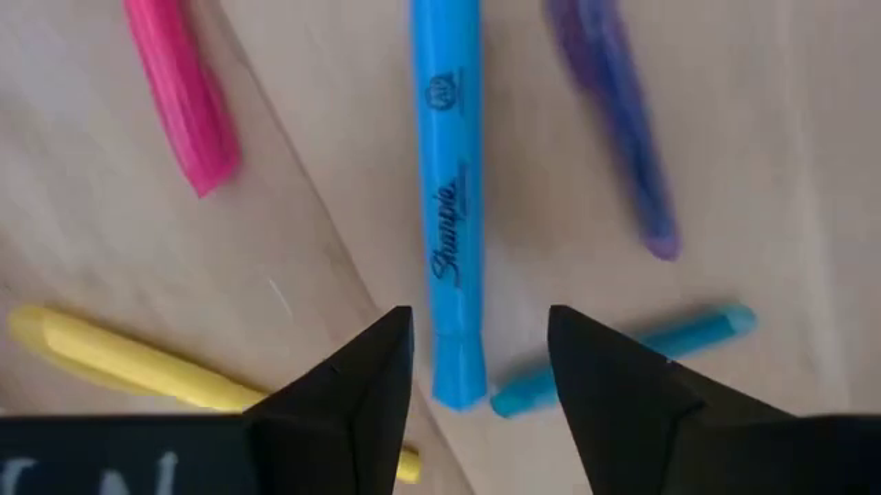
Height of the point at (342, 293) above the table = 0.0cm
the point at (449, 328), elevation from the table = 1.6cm
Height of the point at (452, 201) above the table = 1.7cm
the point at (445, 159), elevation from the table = 1.7cm
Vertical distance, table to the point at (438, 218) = 1.6cm
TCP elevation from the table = 3.6cm
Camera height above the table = 13.3cm
